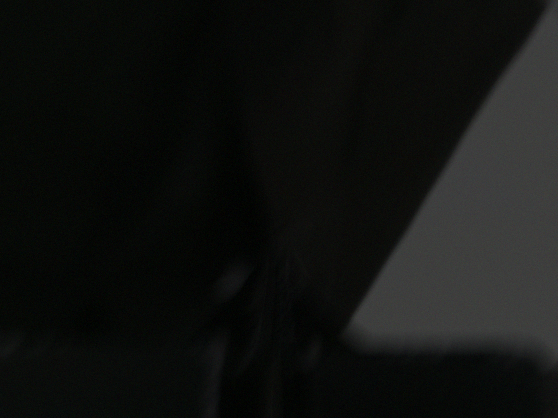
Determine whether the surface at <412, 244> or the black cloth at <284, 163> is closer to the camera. black cloth at <284, 163>
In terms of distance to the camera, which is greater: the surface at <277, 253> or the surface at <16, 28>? surface at <277, 253>
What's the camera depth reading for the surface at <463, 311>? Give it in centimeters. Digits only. 27.2
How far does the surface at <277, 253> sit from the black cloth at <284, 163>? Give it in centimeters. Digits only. 4.1
